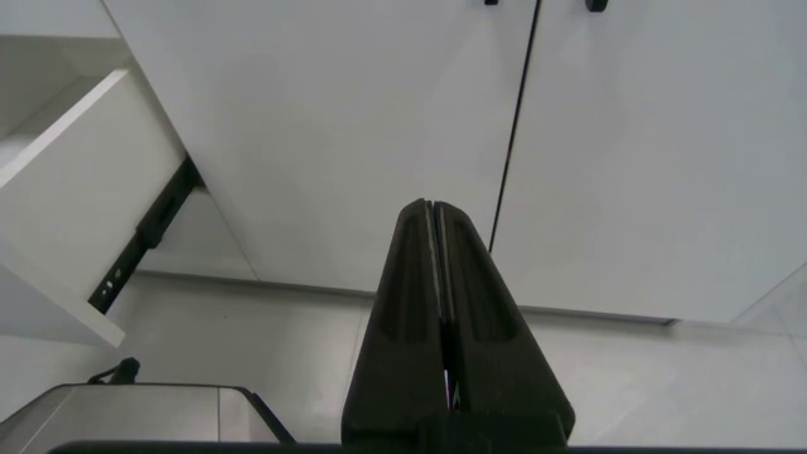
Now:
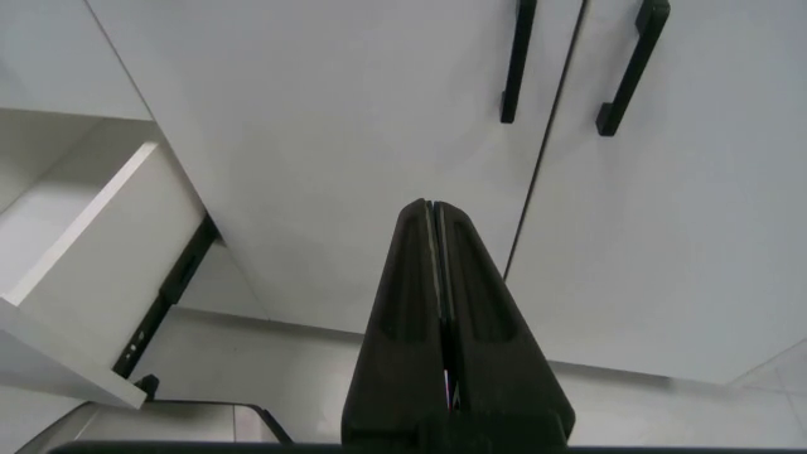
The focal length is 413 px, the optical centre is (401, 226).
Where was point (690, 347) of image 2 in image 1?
[690, 282]
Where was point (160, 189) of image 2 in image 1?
[134, 121]
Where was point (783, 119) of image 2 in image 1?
out of view
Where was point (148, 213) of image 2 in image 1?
[121, 144]
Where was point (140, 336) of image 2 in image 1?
[117, 273]
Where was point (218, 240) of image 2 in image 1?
[200, 187]
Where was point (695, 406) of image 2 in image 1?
[697, 351]
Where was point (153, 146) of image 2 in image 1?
[122, 73]
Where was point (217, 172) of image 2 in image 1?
[193, 100]
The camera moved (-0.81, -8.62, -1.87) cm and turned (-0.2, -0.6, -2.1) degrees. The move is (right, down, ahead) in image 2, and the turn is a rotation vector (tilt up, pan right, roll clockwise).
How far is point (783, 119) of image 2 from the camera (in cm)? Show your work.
In image 1: out of view, so can't triangulate
Depth ≈ 32.0 cm
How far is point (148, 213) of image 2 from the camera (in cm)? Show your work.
In image 1: (121, 144)
Lens distortion: small
With the camera's turn undone = (121, 144) rotated by (0.2, 0.6, 2.1) degrees = (130, 133)
Disparity in y = 133 - 213 = -80 px
Pixels from centre = 133 - 226 = -93 px
Depth = (focal length · move down - pixels from centre · move ahead) / disparity = (413 · (-8.62) - (-93) · (-1.87)) / (-80) = (-3560.06 - 173.91) / (-80) = -3733.97 / (-80) = 46.7 cm
